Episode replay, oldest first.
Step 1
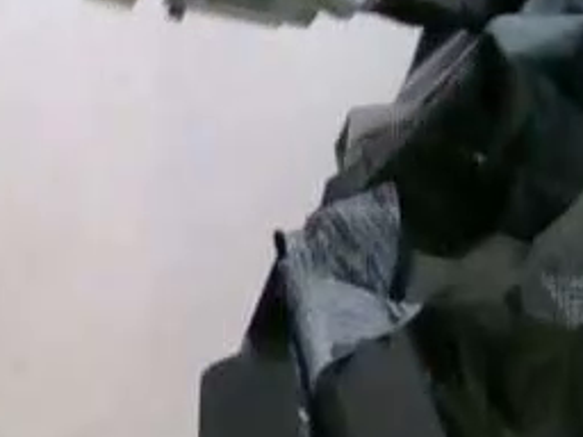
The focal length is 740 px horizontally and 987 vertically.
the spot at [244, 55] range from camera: 55.5 cm
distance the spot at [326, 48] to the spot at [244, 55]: 6.8 cm
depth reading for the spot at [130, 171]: 62.0 cm
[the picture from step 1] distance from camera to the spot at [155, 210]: 60.7 cm
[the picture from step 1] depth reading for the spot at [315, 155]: 52.5 cm
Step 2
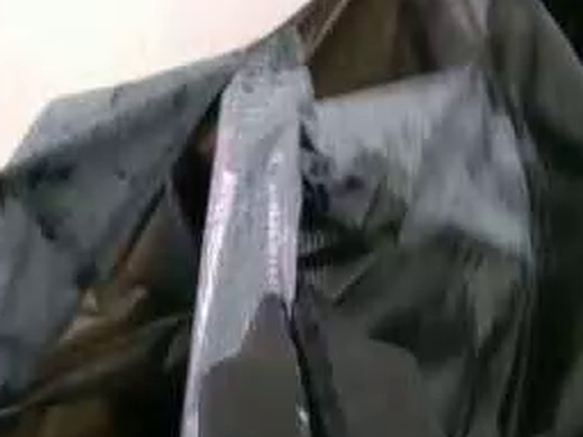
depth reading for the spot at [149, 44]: 49.0 cm
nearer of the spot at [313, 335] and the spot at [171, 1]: the spot at [313, 335]
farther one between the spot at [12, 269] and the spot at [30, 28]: the spot at [30, 28]
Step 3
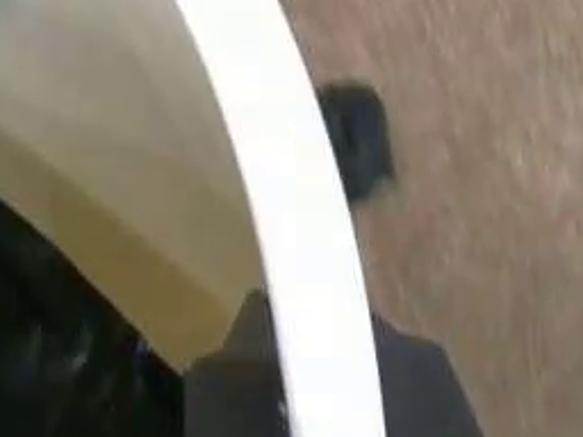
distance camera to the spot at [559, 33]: 43.7 cm
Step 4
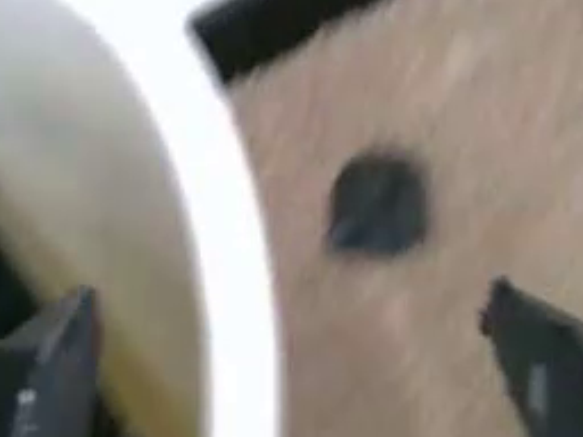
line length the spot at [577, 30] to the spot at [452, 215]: 12.1 cm
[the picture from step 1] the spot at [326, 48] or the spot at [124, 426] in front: the spot at [326, 48]
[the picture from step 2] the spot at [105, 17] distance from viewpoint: 50.1 cm
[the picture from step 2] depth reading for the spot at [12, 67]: 54.3 cm
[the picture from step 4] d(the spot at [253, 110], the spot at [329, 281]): 11.5 cm
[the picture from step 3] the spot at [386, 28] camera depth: 46.2 cm
